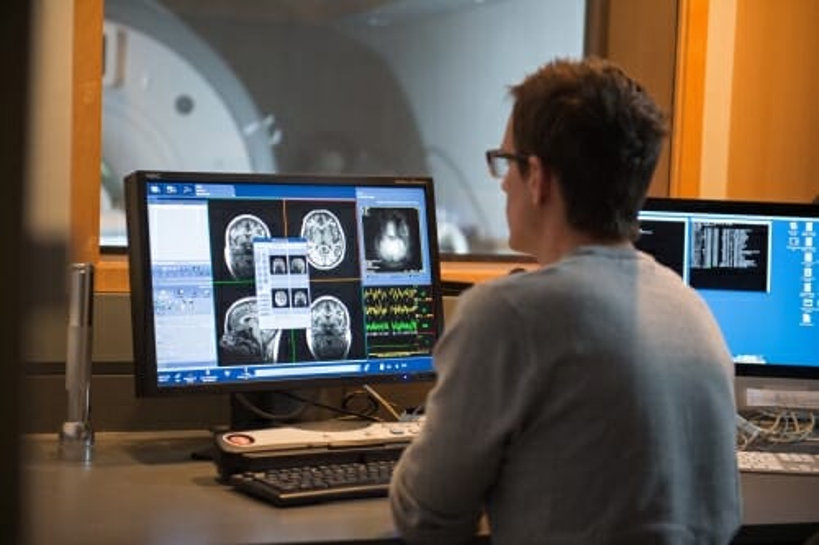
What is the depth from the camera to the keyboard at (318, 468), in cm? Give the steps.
Opposite edges: (217, 452), (419, 431)
Physical span parallel to the image plane ≈ 31.5 cm
Span in pixels = sqrt((419 - 217)^2 + (452 - 431)^2) = 203 px
Focal length ≈ 1130 px
Distance from the camera = focal length * physical span / span in pixels = 1130 * 31.5 / 203 = 175.3 cm
